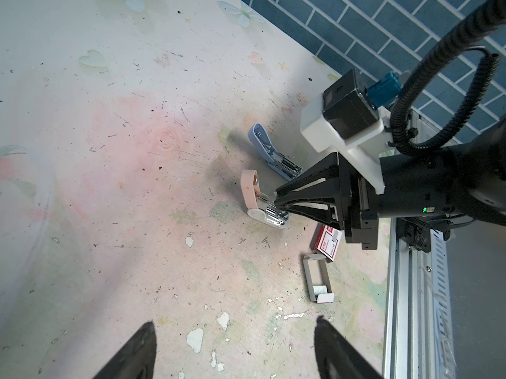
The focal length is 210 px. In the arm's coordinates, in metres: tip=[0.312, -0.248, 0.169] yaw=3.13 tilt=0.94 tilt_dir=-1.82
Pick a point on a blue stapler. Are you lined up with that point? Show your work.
Blue stapler: at (283, 166)
Spot straight below the gripper: (186, 320)
Error right in the image ≈ 0.131 m
Error up in the image ≈ 0.201 m
Image right, in the arm's axes = (cos(yaw), sin(yaw)) = (cos(3.13), sin(3.13)) = (-1.000, 0.012)
Image up, in the arm's axes = (-sin(yaw), cos(yaw)) = (-0.012, -1.000)
Move = error right · image right + error up · image up = 0.131 · (-1.000, 0.012) + 0.201 · (-0.012, -1.000) = (-0.133, -0.199) m
Target = tip + move = (0.312, -0.248) + (-0.133, -0.199) = (0.179, -0.447) m
Distance to move = √((-0.133)² + (-0.199)²) = 0.239 m
Lined up (within 0.02 m)? 0.239 ≥ 0.02, so no
